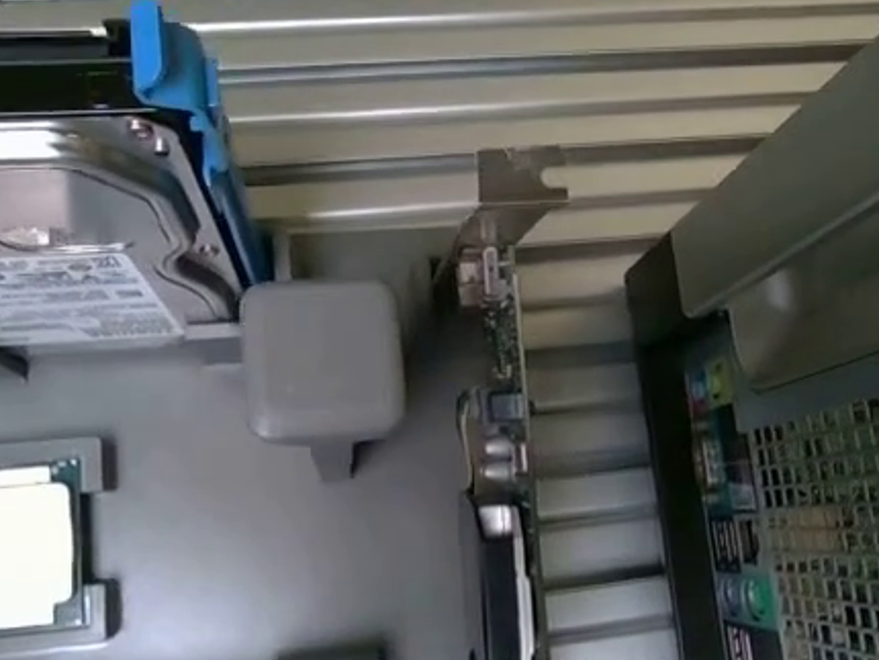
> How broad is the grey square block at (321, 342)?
Around 2.8 centimeters across.
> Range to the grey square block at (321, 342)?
I'd say 14.2 centimeters.
